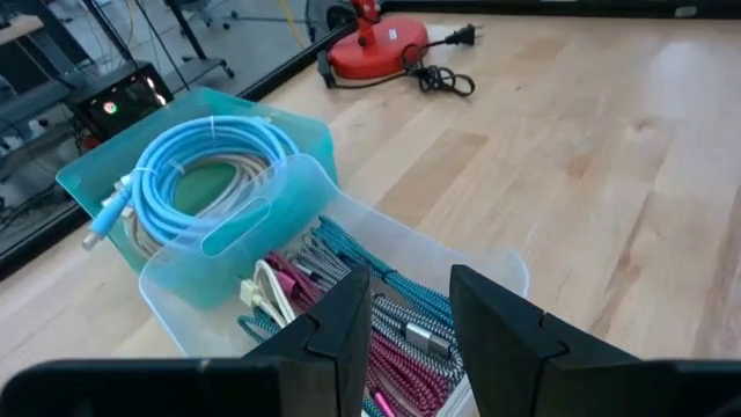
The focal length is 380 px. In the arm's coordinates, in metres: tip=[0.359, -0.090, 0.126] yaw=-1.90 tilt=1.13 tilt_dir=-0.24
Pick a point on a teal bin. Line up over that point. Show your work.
Teal bin: at (88, 177)
Where the gripper would land: (436, 409)
Offset right in the picture ≈ -0.354 m
Offset up in the picture ≈ 0.253 m
Picture right, in the arm's axes = (cos(yaw), sin(yaw)) = (cos(-1.90), sin(-1.90)) = (-0.323, -0.946)
Picture up, in the arm's axes = (-sin(yaw), cos(yaw)) = (0.946, -0.323)
Move = offset right × picture right + offset up × picture up = -0.354 × (-0.323, -0.946) + 0.253 × (0.946, -0.323) = (0.354, 0.253) m
Target = tip + move = (0.359, -0.090) + (0.354, 0.253) = (0.713, 0.163) m
Length of the move = √(0.354² + 0.253²) = 0.435 m
Lined up already (within 0.02 m)? 0.435 ≥ 0.02, so no
